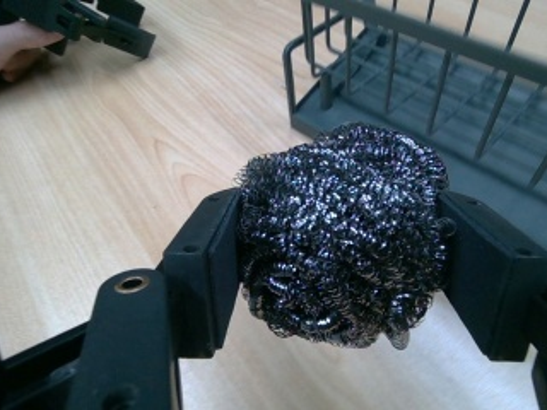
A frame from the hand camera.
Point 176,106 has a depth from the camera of 31 centimetres.
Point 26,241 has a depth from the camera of 24 centimetres.
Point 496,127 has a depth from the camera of 21 centimetres.
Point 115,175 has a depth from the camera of 27 centimetres.
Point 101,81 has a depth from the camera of 34 centimetres.
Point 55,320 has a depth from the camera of 21 centimetres.
